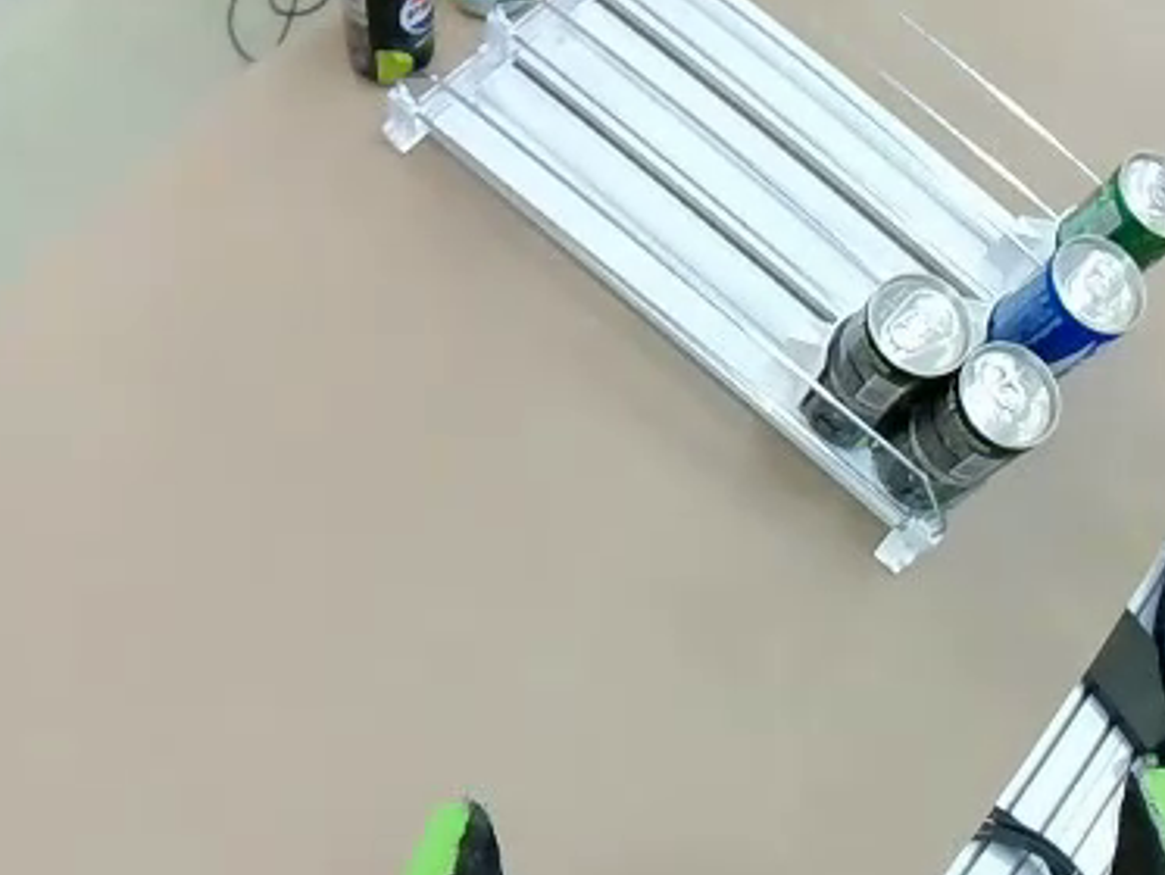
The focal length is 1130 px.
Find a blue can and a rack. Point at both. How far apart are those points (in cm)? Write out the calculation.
Blue can: at (1082, 298), depth ≈ 50.9 cm
Rack: at (644, 110), depth ≈ 63.9 cm
Difference across the image ≈ 25.3 cm
Depth difference = 63.9 - 50.9 = 13.0 cm
Straight-line distance = sqrt(difference across the image^2 + depth difference^2) = sqrt(25.3^2 + 13.0^2) = 28.4 cm
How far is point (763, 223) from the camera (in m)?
0.64
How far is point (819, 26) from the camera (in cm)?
69.3
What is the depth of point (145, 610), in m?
0.51
